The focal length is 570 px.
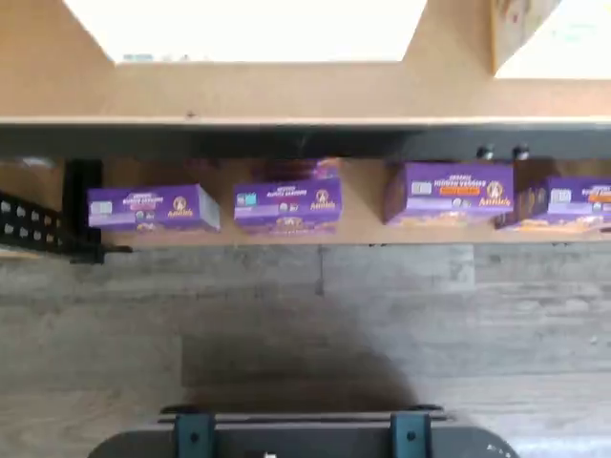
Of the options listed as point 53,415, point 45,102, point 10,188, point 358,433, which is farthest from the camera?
point 53,415

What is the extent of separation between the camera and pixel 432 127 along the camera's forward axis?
0.985 feet

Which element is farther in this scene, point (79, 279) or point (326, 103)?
point (79, 279)

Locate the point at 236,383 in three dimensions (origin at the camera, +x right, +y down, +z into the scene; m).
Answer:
(-0.135, 0.251, 1.008)

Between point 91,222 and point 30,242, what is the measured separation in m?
0.088

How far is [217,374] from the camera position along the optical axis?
3.312 feet

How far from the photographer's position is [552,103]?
289mm

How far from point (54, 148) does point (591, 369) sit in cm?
97.3

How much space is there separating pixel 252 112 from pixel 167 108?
4.2 cm

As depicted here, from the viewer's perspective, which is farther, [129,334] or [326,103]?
[129,334]

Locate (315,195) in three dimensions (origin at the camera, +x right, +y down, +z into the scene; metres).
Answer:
(0.002, -0.058, 0.750)

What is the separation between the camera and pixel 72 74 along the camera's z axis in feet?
0.947

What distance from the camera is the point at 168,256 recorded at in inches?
40.52

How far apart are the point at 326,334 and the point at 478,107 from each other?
766mm

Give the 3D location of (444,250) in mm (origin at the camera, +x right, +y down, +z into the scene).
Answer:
(234, 20, 1030)

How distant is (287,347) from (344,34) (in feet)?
2.655

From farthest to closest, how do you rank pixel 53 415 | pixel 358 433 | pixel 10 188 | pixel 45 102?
pixel 53 415
pixel 10 188
pixel 358 433
pixel 45 102

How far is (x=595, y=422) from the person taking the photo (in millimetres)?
1006

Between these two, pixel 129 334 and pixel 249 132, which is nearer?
pixel 249 132

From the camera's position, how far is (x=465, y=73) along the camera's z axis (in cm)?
29.0

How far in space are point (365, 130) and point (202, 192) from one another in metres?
0.517

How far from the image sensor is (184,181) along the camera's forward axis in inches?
38.39

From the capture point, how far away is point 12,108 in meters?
0.287
